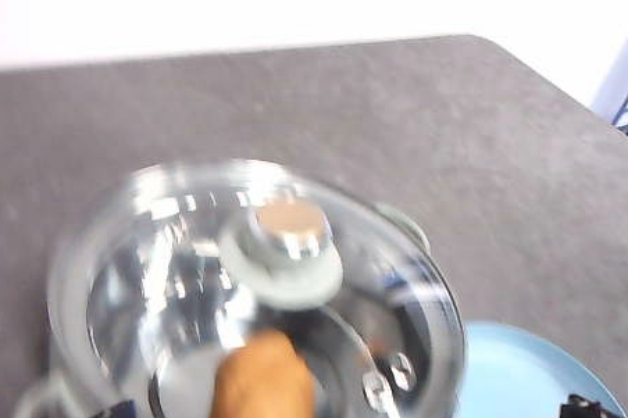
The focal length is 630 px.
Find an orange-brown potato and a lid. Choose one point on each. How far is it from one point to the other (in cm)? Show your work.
Orange-brown potato: at (264, 393), depth ≈ 37.1 cm
Lid: at (141, 311), depth ≈ 39.3 cm
Difference in the image plane ≈ 9.3 cm
Depth difference = 39.3 − 37.1 = 2.2 cm
Distance = √(difference in the image plane² + depth difference²) = √(9.3² + 2.2²) = 9.6 cm
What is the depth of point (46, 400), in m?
0.317
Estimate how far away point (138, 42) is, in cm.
78.3
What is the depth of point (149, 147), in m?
0.670
